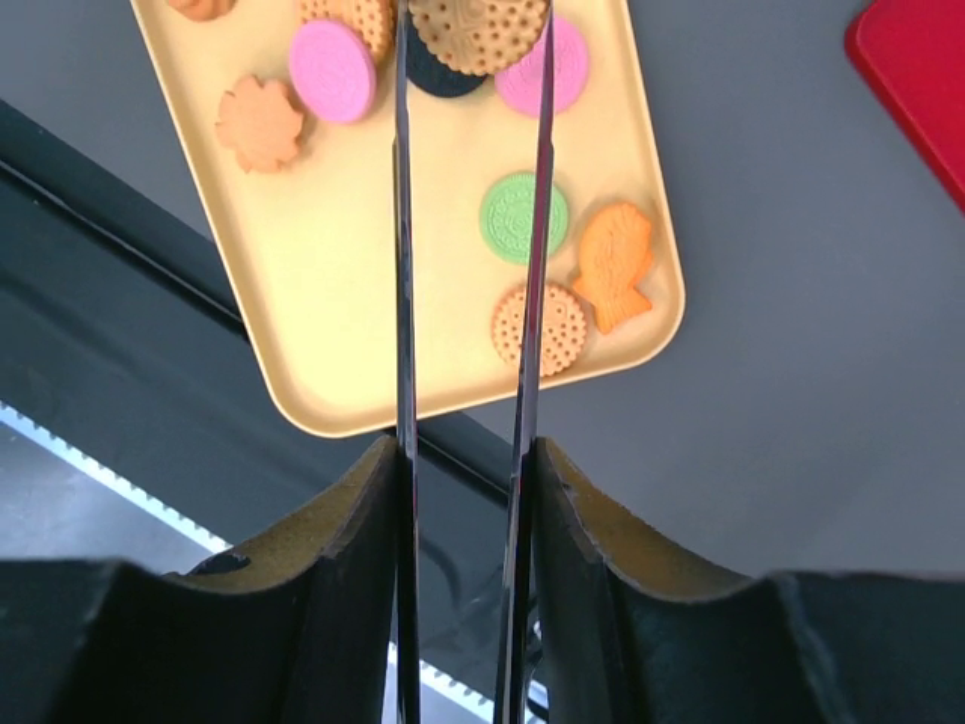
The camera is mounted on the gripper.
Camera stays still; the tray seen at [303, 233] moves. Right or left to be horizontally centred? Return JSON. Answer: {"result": "right"}
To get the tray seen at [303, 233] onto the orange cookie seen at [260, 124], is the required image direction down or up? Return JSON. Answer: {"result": "up"}
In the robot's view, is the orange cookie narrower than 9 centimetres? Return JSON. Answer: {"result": true}
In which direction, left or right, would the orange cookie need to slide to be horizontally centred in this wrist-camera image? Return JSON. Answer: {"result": "right"}
